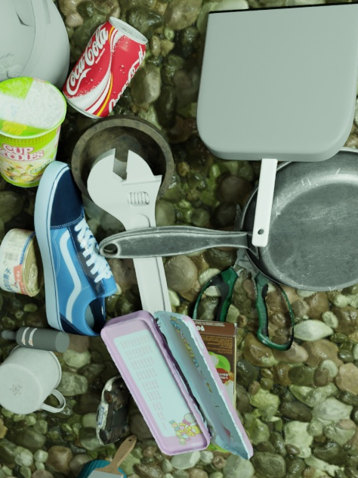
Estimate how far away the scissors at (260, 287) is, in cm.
86.3
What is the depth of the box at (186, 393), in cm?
87.6
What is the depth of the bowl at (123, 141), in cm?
83.9
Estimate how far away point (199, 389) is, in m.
0.904
